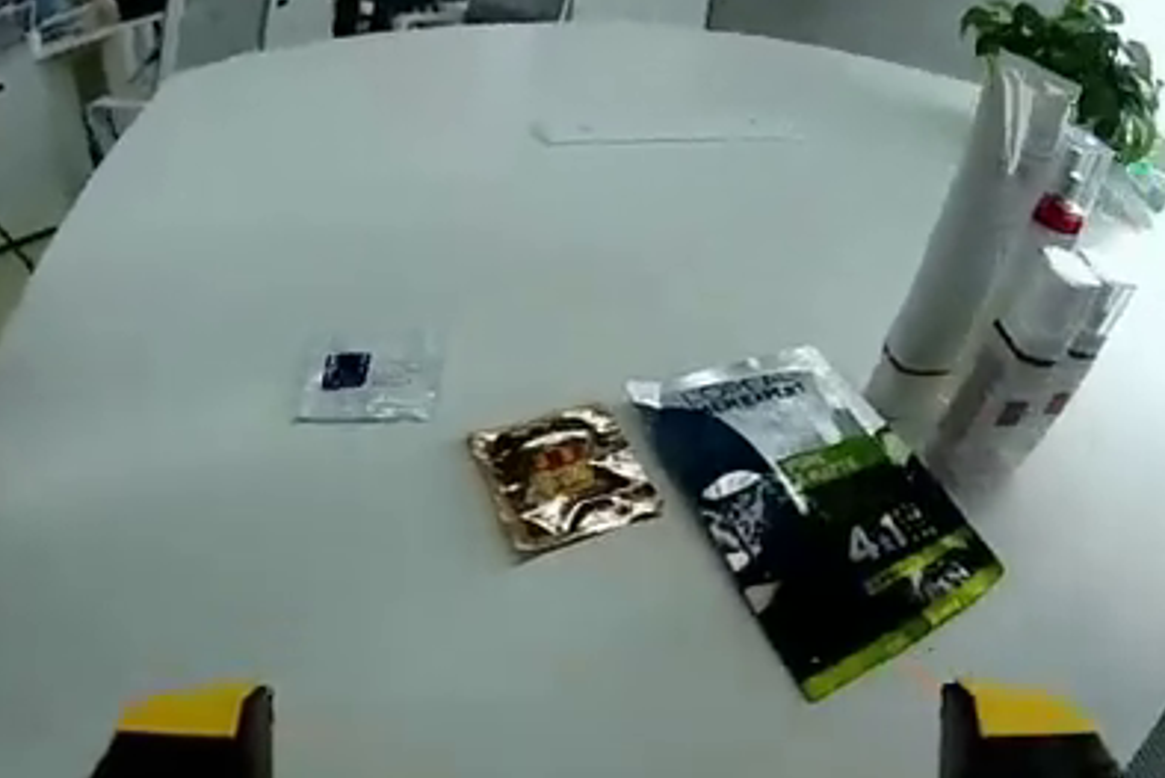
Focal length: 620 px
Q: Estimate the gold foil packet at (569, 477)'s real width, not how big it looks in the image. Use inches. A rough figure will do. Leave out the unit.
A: 2
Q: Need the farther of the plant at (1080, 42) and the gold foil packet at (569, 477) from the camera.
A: plant
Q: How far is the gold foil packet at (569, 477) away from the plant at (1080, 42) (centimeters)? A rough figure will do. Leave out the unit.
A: 103
